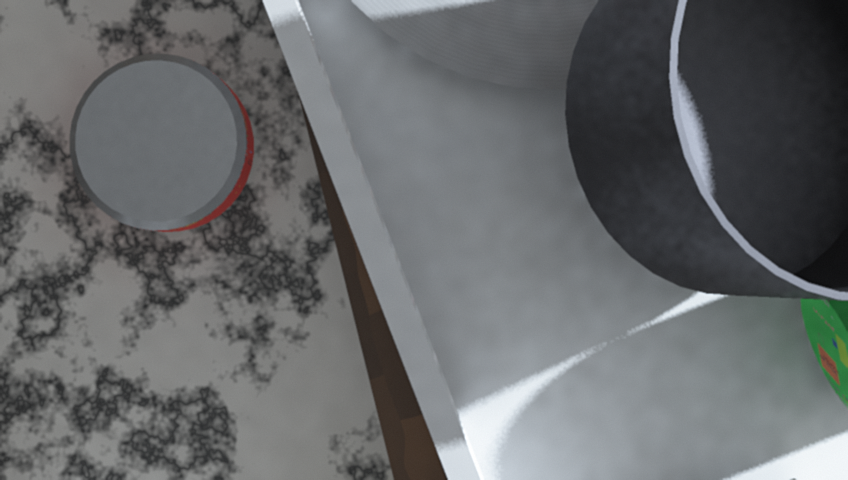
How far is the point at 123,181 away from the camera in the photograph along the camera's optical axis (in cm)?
58.5

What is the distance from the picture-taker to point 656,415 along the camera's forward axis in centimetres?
61.4

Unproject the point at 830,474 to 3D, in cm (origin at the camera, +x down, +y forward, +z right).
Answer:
(11.7, 61.3, 20.3)

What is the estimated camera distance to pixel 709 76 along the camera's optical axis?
0.564m

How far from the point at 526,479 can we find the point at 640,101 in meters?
0.223

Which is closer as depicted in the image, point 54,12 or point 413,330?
point 413,330

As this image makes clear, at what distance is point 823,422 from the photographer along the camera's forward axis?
2.014 feet

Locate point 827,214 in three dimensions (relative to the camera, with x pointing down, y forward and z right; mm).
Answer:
(-12, 581, 190)

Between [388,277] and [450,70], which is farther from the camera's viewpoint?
[450,70]

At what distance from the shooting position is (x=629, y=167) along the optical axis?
1.628 ft

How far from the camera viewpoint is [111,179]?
58.5cm

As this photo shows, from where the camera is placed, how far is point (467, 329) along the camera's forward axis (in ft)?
2.017

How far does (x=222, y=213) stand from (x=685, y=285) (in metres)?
0.232

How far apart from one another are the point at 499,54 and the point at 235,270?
170 millimetres

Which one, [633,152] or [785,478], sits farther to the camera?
[785,478]

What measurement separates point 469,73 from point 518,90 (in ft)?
0.107

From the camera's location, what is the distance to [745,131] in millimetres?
569
